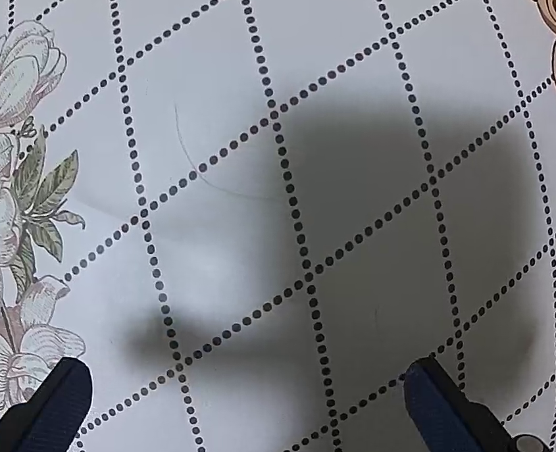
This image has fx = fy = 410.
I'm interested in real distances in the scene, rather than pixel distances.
Prompt: Straight-line distance, pixel (510, 356) to pixel (24, 117)? Write numbers in words.
Response: Two hundred forty-two millimetres.

Prompt: How far into the scene is pixel (102, 113), counting from the camera? Write numbers in words.
Response: One hundred fifty millimetres.

Prompt: I want to know how far pixel (70, 61) is from the camera. Write numbers in words.
Response: One hundred fifty millimetres.

